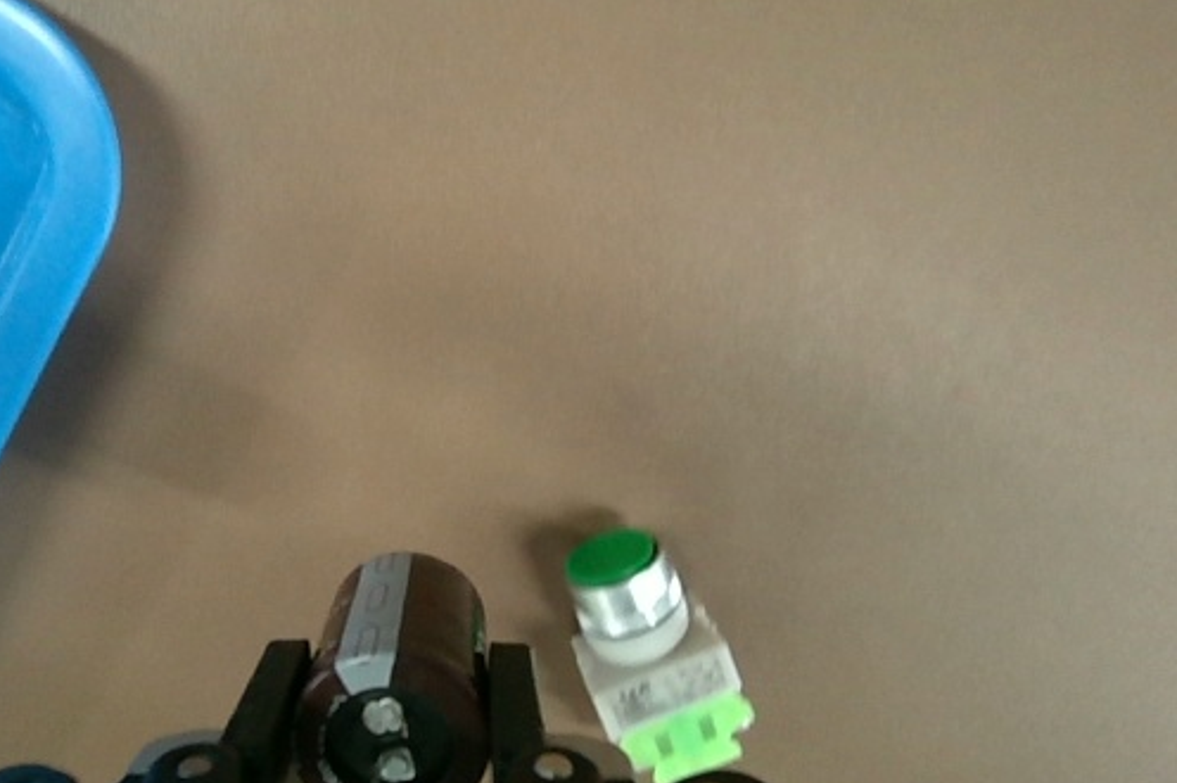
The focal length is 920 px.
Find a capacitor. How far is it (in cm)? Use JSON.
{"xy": [392, 686], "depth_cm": 13.7}
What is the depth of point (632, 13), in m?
0.22
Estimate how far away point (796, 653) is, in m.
0.27
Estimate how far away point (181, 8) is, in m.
0.21
